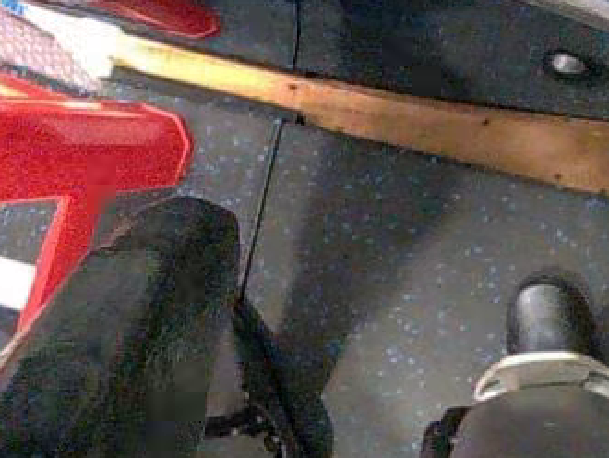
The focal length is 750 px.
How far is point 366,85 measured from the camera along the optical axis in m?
0.511

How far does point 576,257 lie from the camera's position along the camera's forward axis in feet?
1.975

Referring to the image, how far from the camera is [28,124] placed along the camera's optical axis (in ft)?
1.838

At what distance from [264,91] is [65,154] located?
0.218 meters

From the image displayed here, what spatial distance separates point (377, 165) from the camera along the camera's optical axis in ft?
2.142

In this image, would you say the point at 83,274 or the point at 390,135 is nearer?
the point at 83,274

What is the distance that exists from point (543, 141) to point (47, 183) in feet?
1.385

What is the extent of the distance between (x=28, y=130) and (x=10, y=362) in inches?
20.86

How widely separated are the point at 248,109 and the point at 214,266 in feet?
2.063

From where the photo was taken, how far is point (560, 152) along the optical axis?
66.2 centimetres

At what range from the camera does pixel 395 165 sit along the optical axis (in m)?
0.648

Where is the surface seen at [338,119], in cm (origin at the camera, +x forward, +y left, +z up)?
(72.1, -3.4, 10.7)

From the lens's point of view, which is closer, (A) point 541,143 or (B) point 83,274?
(B) point 83,274

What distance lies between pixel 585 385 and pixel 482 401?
0.061 meters

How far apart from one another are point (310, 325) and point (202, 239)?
1.973 feet

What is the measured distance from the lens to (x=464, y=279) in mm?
633

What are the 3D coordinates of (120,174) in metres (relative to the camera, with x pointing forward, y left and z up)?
(0.642, 0.152, 0.047)

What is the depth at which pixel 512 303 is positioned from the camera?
616mm

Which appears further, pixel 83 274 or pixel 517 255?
pixel 517 255

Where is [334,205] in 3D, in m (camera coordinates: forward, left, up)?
(0.666, -0.028, 0.021)

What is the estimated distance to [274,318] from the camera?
69.2 centimetres
